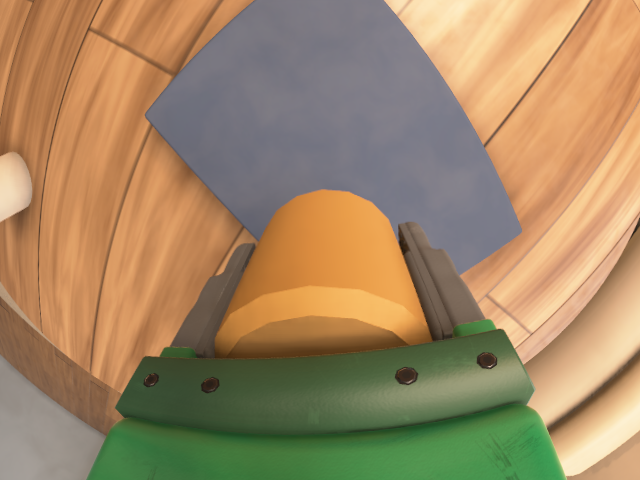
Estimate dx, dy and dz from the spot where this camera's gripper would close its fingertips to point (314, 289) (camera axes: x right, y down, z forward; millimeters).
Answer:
(-6, 3, -82)

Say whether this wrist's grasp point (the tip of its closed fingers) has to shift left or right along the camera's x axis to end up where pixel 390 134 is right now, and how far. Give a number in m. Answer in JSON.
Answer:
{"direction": "right", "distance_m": 0.052}

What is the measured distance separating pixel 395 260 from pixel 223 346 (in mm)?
61

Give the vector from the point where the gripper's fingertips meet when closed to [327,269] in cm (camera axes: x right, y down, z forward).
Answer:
(-0.3, -0.1, -7.4)

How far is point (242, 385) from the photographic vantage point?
0.198 ft

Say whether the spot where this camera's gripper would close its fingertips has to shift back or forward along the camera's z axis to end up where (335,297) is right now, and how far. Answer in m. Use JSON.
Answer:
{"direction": "back", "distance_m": 0.082}

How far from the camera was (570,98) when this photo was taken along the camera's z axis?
0.220 m

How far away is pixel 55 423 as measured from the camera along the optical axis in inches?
59.65

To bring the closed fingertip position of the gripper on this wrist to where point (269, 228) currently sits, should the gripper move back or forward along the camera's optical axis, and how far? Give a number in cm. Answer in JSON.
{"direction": "back", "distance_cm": 2.9}

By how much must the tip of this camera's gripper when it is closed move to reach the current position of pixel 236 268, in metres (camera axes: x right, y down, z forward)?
(-0.041, 0.004, -0.024)

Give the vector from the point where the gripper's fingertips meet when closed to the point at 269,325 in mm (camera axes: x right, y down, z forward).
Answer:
(-17, 12, -81)

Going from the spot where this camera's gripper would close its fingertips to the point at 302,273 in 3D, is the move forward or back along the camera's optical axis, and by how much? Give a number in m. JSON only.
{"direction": "back", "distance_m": 0.075}

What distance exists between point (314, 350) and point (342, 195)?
76mm

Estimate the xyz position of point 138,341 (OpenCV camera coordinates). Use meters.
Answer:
(-0.288, 0.161, 0.406)

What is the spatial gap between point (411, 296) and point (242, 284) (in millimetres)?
51

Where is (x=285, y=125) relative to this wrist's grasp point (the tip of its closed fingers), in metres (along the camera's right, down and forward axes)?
(-0.032, -0.101, 0.079)

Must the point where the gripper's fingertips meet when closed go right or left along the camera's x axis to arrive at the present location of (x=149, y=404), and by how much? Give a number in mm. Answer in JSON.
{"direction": "left", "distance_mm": 44}

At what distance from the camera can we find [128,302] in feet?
1.209

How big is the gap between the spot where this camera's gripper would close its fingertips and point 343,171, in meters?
0.116

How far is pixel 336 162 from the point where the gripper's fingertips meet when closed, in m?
0.117
